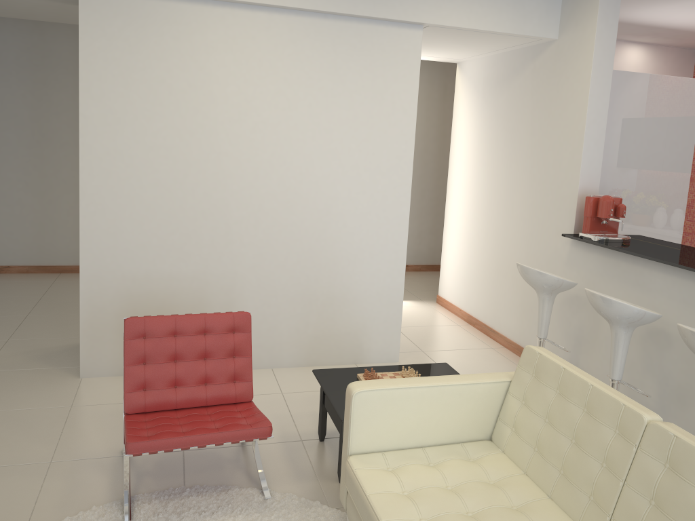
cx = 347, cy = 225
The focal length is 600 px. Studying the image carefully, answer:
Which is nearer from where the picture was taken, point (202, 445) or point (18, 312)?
point (202, 445)

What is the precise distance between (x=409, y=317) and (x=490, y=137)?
2.06 m

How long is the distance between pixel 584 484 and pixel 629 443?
0.87 feet

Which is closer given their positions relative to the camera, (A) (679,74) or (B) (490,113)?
(B) (490,113)

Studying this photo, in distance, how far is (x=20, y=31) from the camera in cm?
696

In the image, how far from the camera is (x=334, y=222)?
4753mm

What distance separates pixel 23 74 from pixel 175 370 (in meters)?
5.36

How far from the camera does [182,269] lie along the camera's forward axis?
448cm

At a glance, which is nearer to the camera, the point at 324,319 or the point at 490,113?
the point at 324,319

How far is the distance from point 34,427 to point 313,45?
3.17 meters

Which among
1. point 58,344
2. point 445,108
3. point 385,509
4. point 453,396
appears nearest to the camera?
point 385,509

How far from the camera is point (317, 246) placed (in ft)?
15.6

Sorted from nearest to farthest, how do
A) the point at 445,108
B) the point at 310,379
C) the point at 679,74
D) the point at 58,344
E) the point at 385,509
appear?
the point at 385,509, the point at 310,379, the point at 58,344, the point at 679,74, the point at 445,108

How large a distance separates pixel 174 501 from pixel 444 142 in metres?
6.60

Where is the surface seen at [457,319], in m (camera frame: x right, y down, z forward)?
(1.19, 1.01, 6.47)

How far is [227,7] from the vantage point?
4292 millimetres

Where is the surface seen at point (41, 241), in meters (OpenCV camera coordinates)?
(-3.75, 0.20, 7.35)

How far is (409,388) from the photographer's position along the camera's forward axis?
2.73 metres

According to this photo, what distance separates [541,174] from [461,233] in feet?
5.15

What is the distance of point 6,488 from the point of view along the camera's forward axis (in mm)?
3021

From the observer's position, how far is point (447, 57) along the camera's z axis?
20.7 ft

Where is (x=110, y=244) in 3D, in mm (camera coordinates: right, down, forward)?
(-1703, 140, 4315)

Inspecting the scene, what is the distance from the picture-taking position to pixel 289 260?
4697mm
